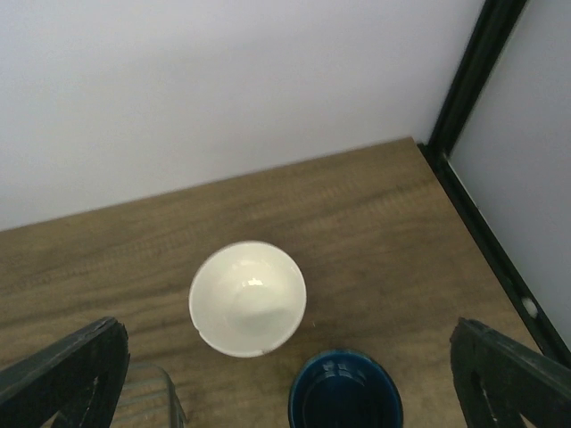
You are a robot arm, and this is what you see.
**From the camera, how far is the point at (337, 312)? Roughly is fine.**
It's about 39 cm away.

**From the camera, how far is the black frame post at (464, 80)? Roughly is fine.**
It's about 43 cm away.

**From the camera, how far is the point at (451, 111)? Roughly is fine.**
It's about 48 cm away.

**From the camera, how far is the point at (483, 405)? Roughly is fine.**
It's about 8 cm away.

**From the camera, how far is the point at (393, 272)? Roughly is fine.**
It's about 41 cm away.

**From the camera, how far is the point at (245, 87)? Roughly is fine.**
It's about 39 cm away.

